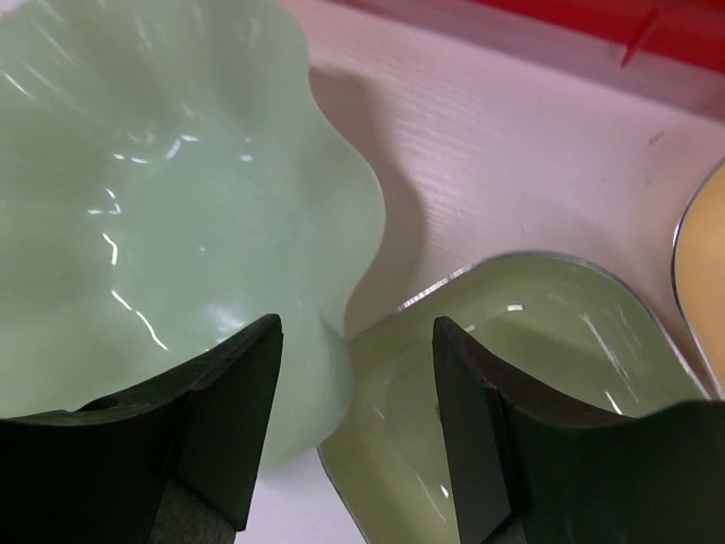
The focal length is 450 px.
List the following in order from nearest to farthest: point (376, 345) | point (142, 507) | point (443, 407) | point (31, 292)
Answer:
1. point (142, 507)
2. point (443, 407)
3. point (376, 345)
4. point (31, 292)

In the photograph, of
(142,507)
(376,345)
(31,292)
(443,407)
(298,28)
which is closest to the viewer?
(142,507)

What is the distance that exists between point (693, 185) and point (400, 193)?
12.3cm

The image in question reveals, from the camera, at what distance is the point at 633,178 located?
18.6 centimetres

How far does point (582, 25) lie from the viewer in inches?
7.13

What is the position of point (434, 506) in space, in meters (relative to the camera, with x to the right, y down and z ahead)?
(0.030, 0.115, 0.213)

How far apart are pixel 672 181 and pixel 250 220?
0.637 feet

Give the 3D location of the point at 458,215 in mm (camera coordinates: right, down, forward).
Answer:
(39, -24, 205)

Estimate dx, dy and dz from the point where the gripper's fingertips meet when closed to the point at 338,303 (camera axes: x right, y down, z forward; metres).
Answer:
(-0.011, -0.002, 0.069)

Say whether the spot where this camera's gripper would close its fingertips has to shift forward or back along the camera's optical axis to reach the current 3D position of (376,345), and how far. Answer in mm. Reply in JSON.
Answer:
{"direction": "forward", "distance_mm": 50}

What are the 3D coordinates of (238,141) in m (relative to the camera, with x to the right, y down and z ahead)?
(-0.070, -0.067, 0.231)

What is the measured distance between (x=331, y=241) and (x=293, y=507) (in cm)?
14.2

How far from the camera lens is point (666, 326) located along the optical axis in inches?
7.24

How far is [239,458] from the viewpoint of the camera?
0.343ft

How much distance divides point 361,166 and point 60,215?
19.1 centimetres

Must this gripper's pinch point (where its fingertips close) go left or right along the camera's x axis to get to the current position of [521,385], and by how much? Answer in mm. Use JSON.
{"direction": "right", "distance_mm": 35}

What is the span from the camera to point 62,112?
0.219 m

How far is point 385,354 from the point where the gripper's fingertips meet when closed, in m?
0.061

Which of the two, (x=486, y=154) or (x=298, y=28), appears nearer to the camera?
(x=298, y=28)

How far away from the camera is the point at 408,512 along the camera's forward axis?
0.207m

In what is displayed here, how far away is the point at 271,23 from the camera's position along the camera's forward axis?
163 mm

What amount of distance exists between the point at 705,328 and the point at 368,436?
0.150 metres

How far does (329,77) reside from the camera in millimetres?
217

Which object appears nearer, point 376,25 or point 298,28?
point 298,28

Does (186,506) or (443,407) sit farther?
(443,407)

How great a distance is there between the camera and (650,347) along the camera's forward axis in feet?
0.541

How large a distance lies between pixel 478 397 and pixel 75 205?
0.838 ft
